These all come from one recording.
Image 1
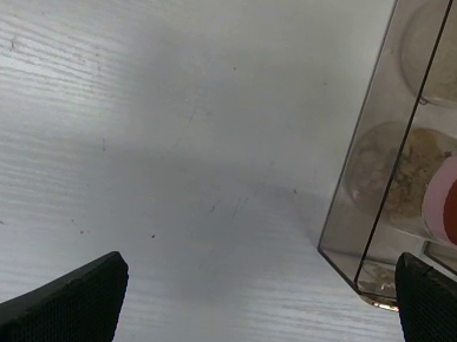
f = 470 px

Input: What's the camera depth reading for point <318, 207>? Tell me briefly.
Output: 28.4 cm, roughly.
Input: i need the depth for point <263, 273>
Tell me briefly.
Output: 28.5 cm or so.
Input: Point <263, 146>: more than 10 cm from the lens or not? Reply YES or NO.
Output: YES.
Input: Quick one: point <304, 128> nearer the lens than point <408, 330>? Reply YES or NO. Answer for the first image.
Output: NO.
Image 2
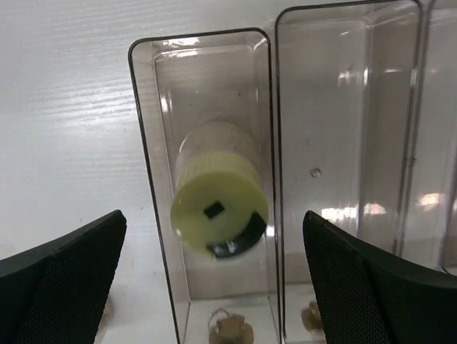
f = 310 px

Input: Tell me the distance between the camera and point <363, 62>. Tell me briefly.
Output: Depth: 22.9 cm.
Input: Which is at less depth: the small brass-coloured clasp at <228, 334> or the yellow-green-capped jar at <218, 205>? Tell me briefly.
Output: The yellow-green-capped jar, by the look of it.
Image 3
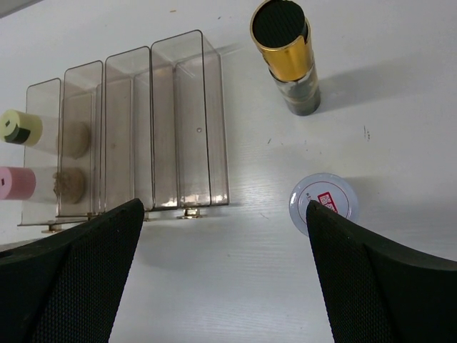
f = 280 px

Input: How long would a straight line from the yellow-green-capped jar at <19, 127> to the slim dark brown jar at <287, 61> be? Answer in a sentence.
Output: They're about 37.0 cm apart.
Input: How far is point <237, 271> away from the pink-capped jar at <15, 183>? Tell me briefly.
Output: Straight line: 32.1 cm.
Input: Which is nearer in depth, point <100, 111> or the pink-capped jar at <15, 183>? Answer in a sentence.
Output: Pretty sure it's the pink-capped jar at <15, 183>.
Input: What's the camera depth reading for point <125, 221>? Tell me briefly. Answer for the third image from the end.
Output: 26.5 cm or so.
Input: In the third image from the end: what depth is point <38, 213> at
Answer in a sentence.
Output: The depth is 25.6 cm.
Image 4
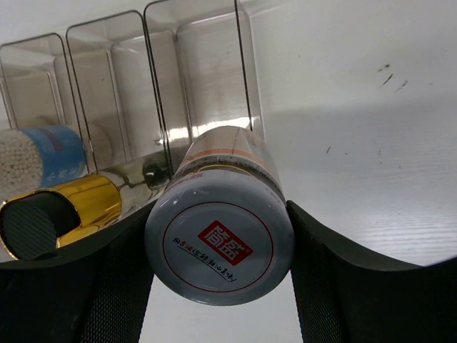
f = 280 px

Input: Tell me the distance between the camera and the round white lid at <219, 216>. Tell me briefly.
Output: Looks like 10.4 cm.
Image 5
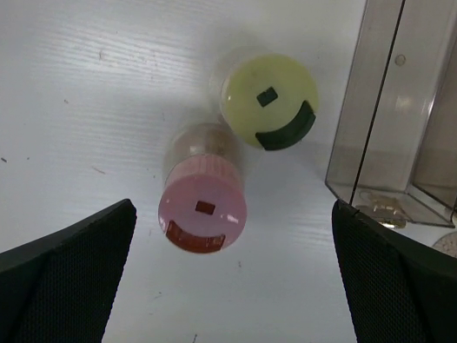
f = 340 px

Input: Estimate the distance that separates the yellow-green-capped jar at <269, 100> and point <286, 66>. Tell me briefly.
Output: Close to 1.7 cm.
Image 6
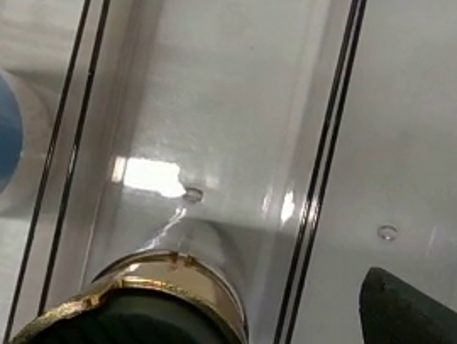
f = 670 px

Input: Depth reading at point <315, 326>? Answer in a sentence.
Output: I'd estimate 26.8 cm.
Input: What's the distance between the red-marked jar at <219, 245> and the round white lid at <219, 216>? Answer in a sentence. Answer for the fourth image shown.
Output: The distance is about 1.3 cm.
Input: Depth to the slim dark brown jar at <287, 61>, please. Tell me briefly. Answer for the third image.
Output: 21.7 cm from the camera.
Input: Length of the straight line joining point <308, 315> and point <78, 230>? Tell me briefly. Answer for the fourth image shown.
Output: Estimated: 13.7 cm.
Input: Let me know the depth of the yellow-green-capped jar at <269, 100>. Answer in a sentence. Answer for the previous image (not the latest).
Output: That's 16.3 cm.
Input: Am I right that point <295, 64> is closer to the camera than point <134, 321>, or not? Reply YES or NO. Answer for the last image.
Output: NO.
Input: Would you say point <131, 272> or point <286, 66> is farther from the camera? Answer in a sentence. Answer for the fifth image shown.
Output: Point <131, 272> is more distant.
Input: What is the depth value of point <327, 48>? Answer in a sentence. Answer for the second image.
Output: That's 22.5 cm.
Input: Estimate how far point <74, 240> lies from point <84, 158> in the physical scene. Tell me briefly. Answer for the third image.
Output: Roughly 44.0 cm in a straight line.
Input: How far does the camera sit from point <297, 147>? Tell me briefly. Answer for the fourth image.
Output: About 28.1 cm from the camera.
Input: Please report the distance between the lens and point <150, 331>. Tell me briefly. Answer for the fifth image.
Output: Looks like 32.5 cm.
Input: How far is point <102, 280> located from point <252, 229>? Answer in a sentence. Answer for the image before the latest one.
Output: It comes to 19.1 cm.
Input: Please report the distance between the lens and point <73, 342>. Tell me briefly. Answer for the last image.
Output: Estimated at 9.7 cm.
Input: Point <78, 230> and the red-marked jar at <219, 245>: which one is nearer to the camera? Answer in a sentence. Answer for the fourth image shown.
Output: The closer one is the red-marked jar at <219, 245>.
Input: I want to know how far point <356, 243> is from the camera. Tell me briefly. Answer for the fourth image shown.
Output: Roughly 8.6 cm.
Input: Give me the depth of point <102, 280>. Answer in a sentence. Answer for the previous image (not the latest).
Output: It's about 12.0 cm away.
